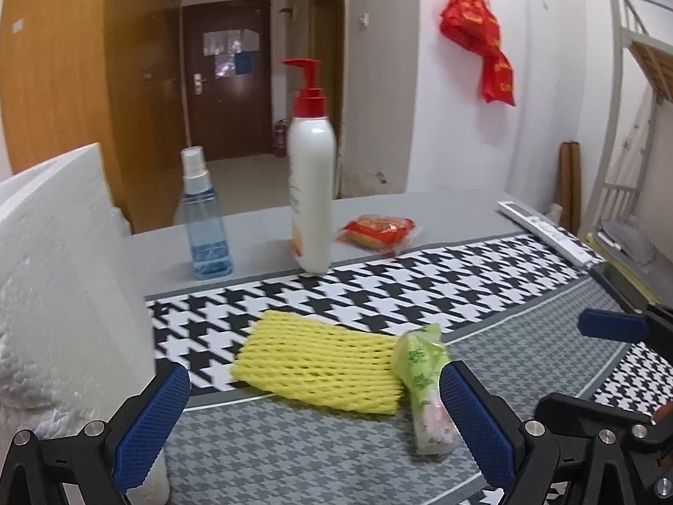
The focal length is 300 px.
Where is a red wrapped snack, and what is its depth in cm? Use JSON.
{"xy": [381, 233], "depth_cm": 32.5}
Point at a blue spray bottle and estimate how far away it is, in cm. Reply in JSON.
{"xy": [206, 223], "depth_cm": 26.4}
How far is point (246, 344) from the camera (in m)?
0.205
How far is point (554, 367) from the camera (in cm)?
19.1
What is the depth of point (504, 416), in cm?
6.9
